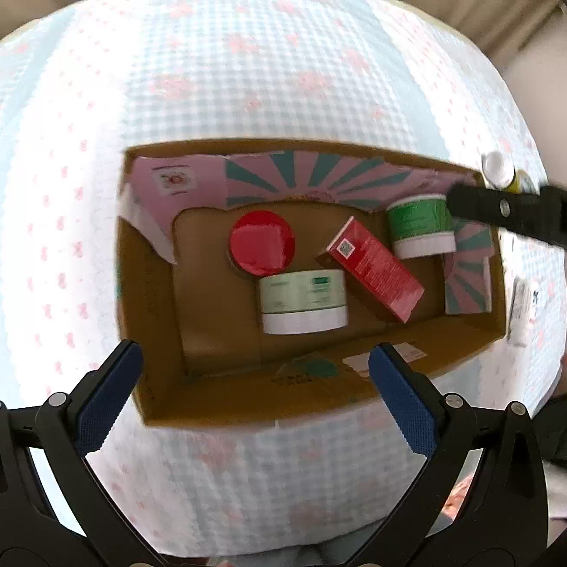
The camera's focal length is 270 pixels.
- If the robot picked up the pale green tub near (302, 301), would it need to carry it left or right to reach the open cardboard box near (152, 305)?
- left
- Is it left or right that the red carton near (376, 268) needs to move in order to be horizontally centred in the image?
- left
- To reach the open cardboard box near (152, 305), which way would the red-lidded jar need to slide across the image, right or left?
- left
